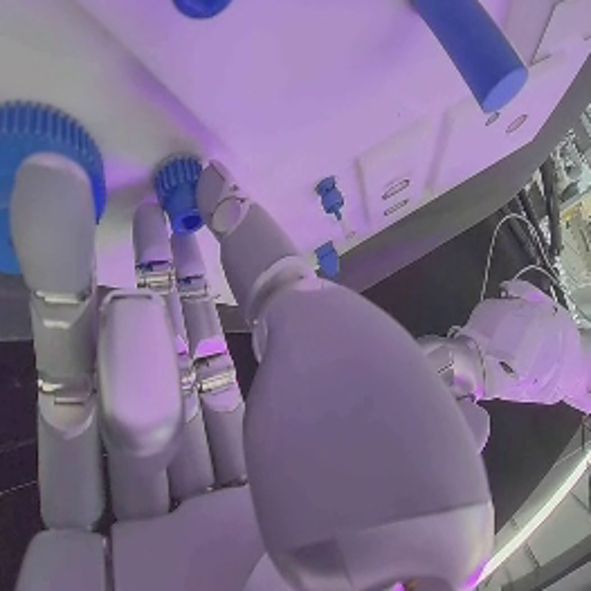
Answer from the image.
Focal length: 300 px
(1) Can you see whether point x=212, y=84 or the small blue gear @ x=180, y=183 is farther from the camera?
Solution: small blue gear @ x=180, y=183
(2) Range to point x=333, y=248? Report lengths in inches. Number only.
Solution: 11.6
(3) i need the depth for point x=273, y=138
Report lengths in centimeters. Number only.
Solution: 12.2
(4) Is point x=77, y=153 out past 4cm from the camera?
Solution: yes
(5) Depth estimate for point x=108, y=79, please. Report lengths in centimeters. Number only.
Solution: 6.9
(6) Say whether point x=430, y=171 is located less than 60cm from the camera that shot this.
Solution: yes
